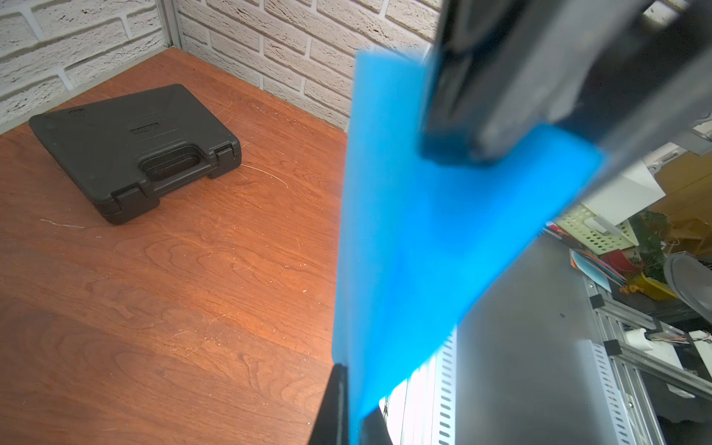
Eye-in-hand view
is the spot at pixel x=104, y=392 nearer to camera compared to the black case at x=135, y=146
Yes.

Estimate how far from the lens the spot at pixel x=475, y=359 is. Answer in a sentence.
The distance from the camera to the spot at pixel x=475, y=359 comes out to 18.1 inches.

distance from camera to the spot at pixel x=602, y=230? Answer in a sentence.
Along the camera's viewing axis, the spot at pixel x=602, y=230 is 25.8 inches out.

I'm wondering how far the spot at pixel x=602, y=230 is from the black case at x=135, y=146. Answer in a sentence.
The distance separating the black case at x=135, y=146 and the spot at pixel x=602, y=230 is roughly 41.1 inches.

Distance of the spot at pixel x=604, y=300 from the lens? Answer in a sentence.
From the lens, the spot at pixel x=604, y=300 is about 25.1 inches away.

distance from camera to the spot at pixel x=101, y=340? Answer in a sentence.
The depth of the spot at pixel x=101, y=340 is 12.3 inches.

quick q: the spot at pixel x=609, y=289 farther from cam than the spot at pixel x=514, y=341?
Yes.

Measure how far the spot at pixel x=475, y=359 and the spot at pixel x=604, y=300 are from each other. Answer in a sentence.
Between the spot at pixel x=475, y=359 and the spot at pixel x=604, y=300, the distance is 18.1 inches.

